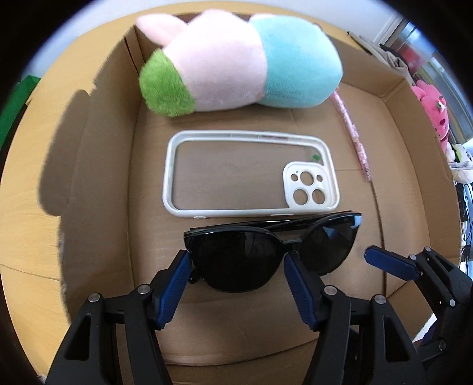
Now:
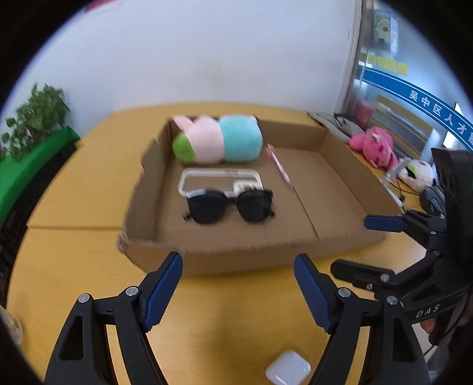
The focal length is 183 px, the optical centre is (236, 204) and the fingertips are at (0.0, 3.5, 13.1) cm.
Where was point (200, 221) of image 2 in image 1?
[222, 288]
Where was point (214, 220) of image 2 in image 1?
[254, 287]
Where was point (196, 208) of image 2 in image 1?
[211, 253]
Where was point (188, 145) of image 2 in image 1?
[175, 80]
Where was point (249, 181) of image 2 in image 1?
[311, 162]
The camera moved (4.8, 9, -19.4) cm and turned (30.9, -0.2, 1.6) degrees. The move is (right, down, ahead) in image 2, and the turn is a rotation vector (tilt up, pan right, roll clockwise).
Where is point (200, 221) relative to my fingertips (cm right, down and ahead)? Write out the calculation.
Match in image 1: (222, 288)
Lens distortion: small
Corrected for the turn = (222, 288) rotated by (-30.9, 0.2, -1.6) degrees = (220, 471)
Shift in y = 471 − 221 = 250 px
Pixels from centre = 471 − 204 = 267 px
Depth = (focal length × move down − pixels from centre × move ahead) ÷ shift = (183 × 9 − 267 × (-19.4)) ÷ 250 = (1647 − (-5179.8)) ÷ 250 = 6826.8 ÷ 250 = 27.3 cm
Right of the camera = (x − centre x) × depth ÷ focal length = (200 − 236) × 27.3 ÷ 183 = -5.4 cm
Down from the camera = (y − centre y) × depth ÷ focal length = (221 − 204) × 27.3 ÷ 183 = 2.5 cm
Offset = (right, down, depth) − fingertips = (-5.4, 2.5, 27.3) − (0.0, 3.5, 13.1) = (-5.4, -1.0, 14.2) cm
Is that point where the fingertips would close? no
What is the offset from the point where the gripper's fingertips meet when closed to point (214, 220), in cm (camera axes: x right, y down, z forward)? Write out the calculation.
Match in image 1: (254, 287)
Lens distortion: small
Corrected for the turn = (254, 287) rotated by (-30.9, 0.2, -1.6) degrees = (271, 467)
Shift in y = 467 − 220 = 247 px
Pixels from centre = 467 − 204 = 263 px
Depth = (focal length × move down − pixels from centre × move ahead) ÷ shift = (183 × 9 − 263 × (-19.4)) ÷ 247 = (1647 − (-5102.2)) ÷ 247 = 6749.2 ÷ 247 = 27.3 cm
Right of the camera = (x − centre x) × depth ÷ focal length = (214 − 236) × 27.3 ÷ 183 = -3.3 cm
Down from the camera = (y − centre y) × depth ÷ focal length = (220 − 204) × 27.3 ÷ 183 = 2.4 cm
Offset = (right, down, depth) − fingertips = (-3.3, 2.4, 27.3) − (0.0, 3.5, 13.1) = (-3.3, -1.1, 14.2) cm
Is that point where the fingertips would close? no
